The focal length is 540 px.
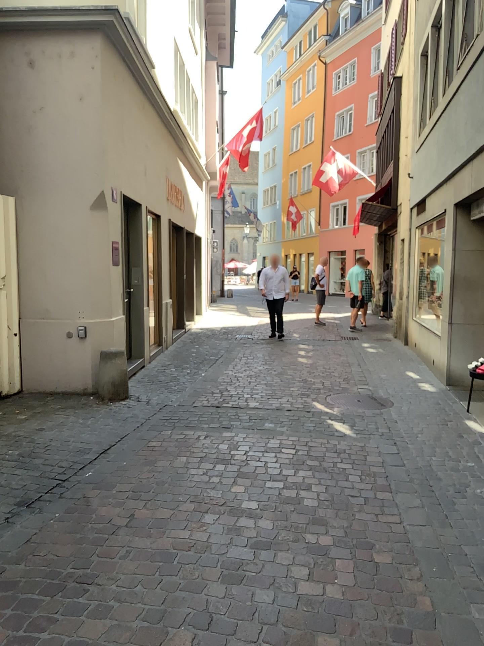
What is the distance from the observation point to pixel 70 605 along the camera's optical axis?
7.40ft

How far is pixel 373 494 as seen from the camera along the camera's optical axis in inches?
135

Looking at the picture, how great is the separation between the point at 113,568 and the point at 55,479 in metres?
1.28

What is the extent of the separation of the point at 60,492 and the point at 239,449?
4.61ft

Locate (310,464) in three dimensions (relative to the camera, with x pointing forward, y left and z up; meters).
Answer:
(3.95, -0.49, -1.04)

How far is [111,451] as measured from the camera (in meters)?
4.17

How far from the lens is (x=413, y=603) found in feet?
7.64

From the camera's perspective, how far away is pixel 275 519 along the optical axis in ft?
10.0

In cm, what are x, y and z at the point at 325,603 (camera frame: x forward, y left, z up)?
(230, -35, -120)

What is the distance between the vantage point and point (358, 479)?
3.68 m

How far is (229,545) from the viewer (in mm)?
2754

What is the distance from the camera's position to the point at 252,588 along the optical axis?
2387mm

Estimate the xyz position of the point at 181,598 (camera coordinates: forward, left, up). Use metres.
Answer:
(2.31, 0.26, -1.18)

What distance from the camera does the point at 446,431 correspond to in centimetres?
478

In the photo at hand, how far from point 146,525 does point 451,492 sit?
6.42 ft
